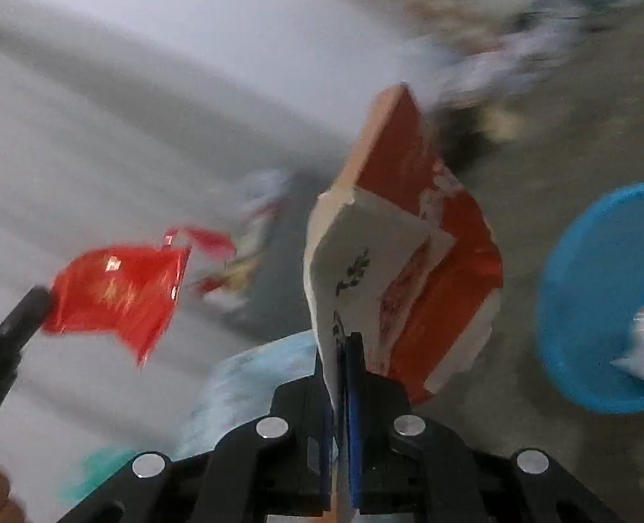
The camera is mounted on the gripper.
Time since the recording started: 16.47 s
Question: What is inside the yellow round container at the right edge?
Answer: The round container at the right edge is blue, not yellow, and something whitish is partly visible in it.

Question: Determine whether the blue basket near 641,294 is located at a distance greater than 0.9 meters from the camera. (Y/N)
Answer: N

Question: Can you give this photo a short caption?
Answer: Robot gripper lifting an orange-and-white wrapper

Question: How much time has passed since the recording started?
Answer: 16.47 seconds have passed since the recording started.

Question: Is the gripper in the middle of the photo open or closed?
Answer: It is closed, with its jaws pinching the edge of a wrapper.

